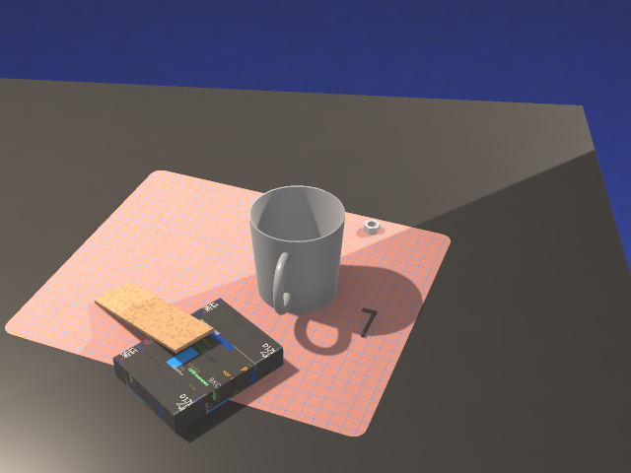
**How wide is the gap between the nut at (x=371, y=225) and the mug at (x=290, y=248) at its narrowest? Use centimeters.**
roughly 8 cm

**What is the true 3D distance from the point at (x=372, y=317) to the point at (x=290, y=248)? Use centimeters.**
roughly 12 cm

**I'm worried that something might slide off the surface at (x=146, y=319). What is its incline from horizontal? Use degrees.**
roughly 13 degrees

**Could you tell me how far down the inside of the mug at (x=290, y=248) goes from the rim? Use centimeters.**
roughly 9 cm

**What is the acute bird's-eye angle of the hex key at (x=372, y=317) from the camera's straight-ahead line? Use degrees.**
roughly 22 degrees

